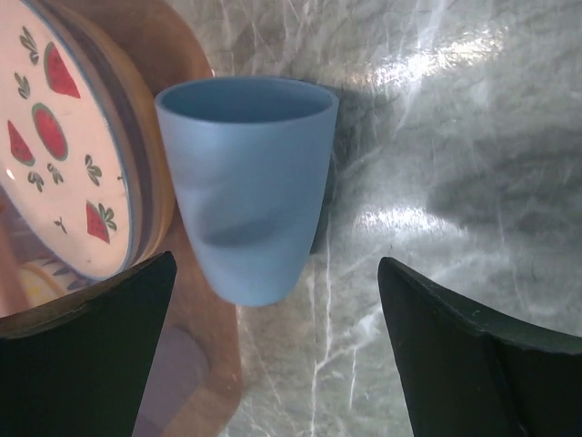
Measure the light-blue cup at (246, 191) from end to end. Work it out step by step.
True size ≈ 11.4 cm
Opposite edges: (246, 76), (246, 305)
Size in pixels = 305 − 76 = 229 px
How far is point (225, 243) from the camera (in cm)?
15.8
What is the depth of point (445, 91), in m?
0.149
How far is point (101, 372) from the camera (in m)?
0.094
